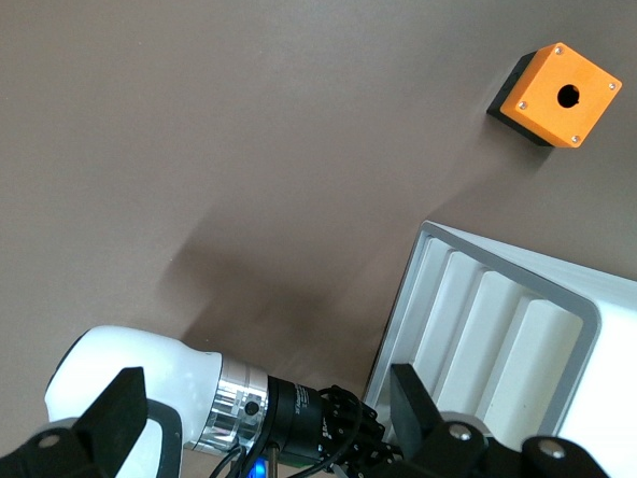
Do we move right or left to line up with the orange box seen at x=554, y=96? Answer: Measured against the claw, the orange box lies right.
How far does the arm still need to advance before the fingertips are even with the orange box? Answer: The forward offset of the orange box from the gripper's fingertips along the tool axis is 249 mm.
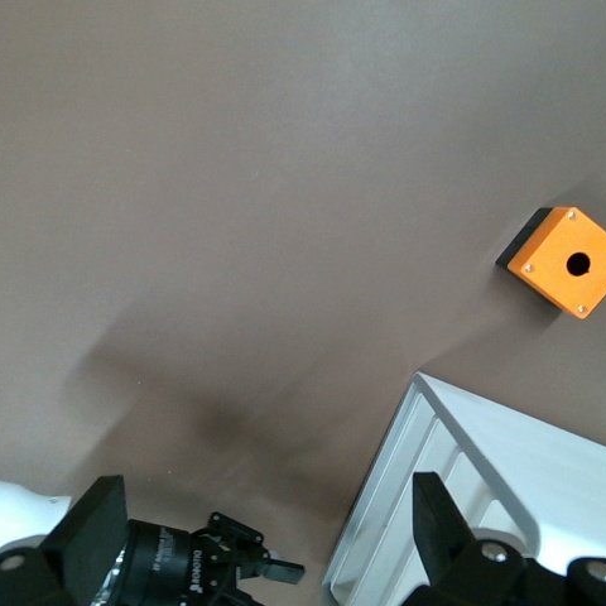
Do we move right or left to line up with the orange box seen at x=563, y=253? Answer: Measured against the claw, the orange box lies right.
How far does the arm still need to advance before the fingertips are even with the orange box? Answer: The forward offset of the orange box from the gripper's fingertips along the tool axis is 277 mm.
